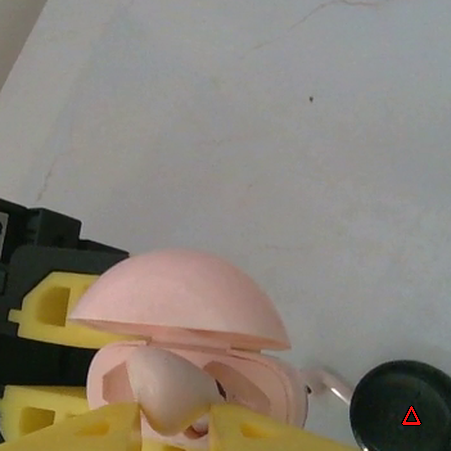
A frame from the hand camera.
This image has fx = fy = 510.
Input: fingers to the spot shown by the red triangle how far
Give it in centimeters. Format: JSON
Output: {"value_cm": 15.4}
